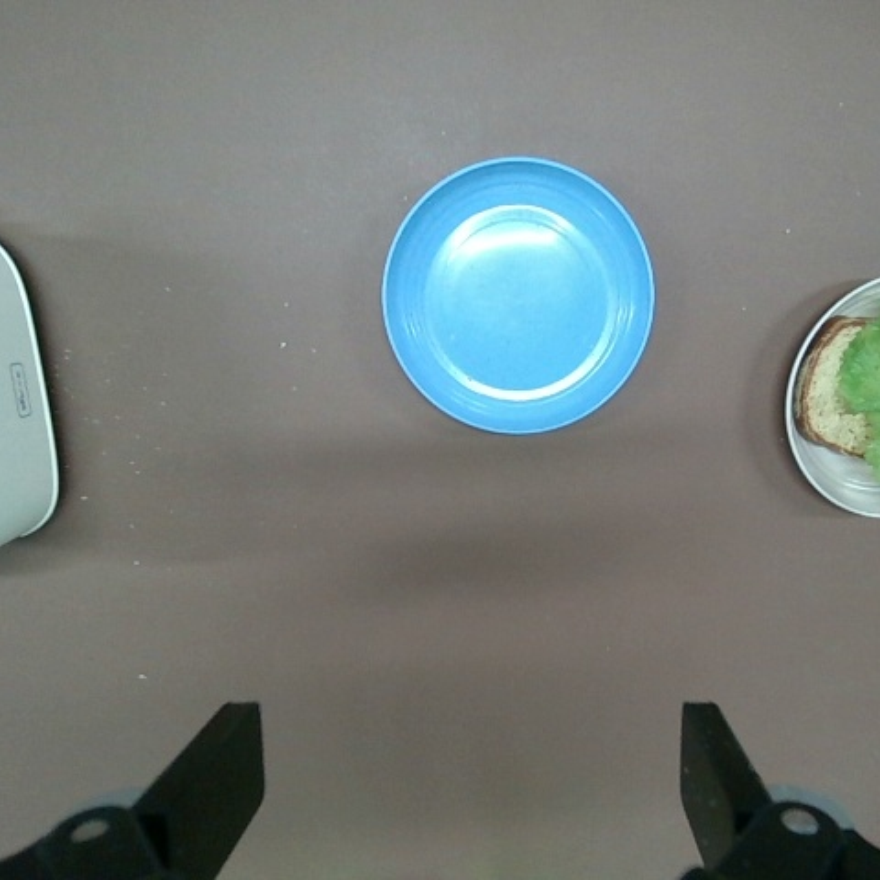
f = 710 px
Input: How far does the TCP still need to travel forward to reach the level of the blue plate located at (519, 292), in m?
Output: 0.385
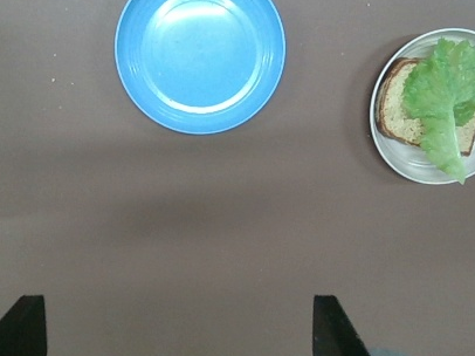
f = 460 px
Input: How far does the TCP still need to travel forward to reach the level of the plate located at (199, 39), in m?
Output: 0.393
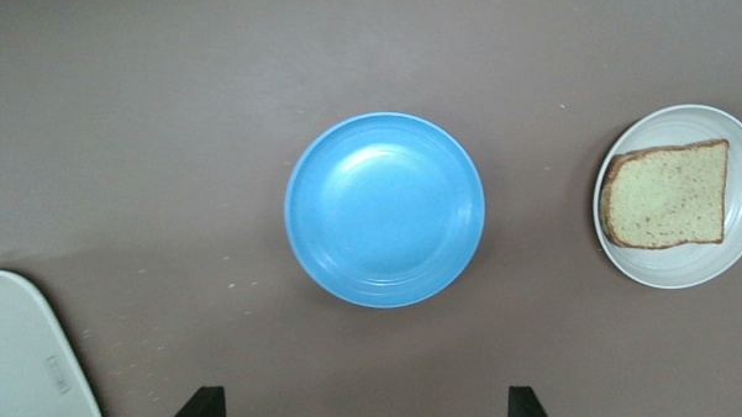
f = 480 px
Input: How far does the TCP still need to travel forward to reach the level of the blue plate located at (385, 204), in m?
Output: 0.338
